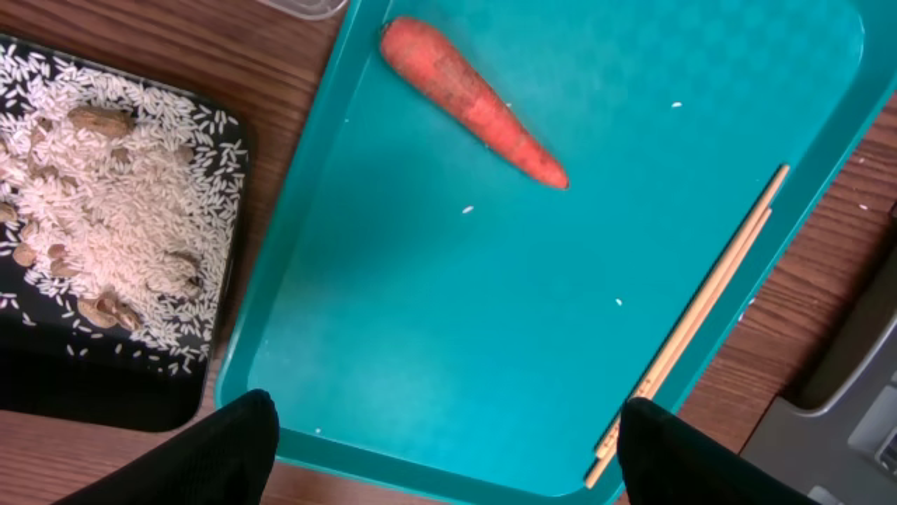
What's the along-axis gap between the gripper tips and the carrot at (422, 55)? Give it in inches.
Moving straight along its axis, the tool tip reaches the level of the carrot after 6.6 inches.
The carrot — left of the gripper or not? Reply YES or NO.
YES
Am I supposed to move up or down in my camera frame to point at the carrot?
In the camera picture, the vertical way to aim at the carrot is up.
